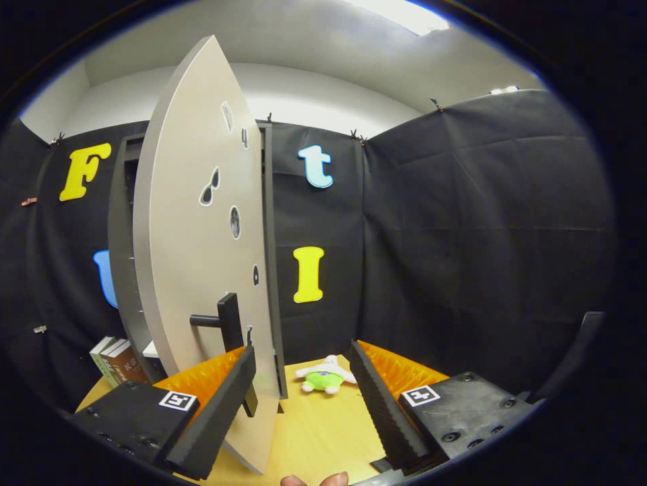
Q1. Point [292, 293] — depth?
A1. Around 121.0 centimetres.

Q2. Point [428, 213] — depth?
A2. Around 96.0 centimetres.

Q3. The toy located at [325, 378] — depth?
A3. Around 76.0 centimetres.

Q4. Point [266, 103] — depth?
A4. Around 107.1 centimetres.

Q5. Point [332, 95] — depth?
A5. Around 128.9 centimetres.

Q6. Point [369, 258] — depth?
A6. Around 138.7 centimetres.

